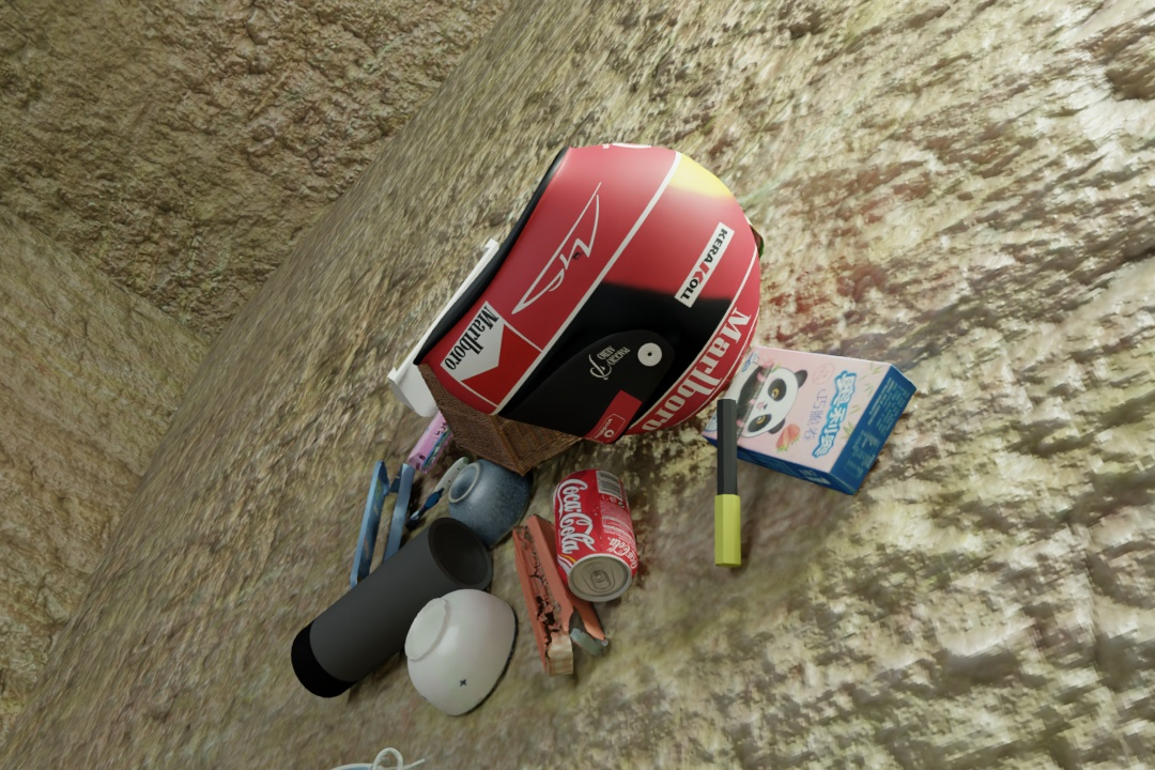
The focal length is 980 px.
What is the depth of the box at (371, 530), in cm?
119.4
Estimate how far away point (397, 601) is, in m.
0.975
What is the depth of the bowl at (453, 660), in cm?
89.4
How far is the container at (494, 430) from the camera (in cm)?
100.9
